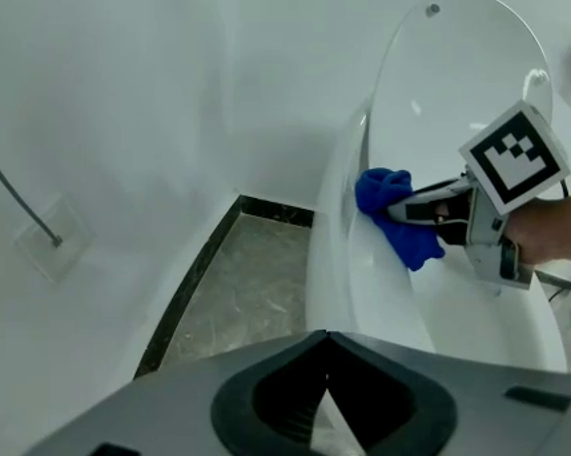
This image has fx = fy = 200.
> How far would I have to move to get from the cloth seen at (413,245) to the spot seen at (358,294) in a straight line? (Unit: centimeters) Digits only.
9.8
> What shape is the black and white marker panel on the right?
The marker panel is square.
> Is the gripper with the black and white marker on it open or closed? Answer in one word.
Closed
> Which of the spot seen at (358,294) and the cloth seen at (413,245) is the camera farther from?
cloth
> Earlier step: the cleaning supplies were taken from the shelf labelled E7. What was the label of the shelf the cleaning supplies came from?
Shelf E7
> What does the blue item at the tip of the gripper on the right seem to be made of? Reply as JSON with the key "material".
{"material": "fabric"}
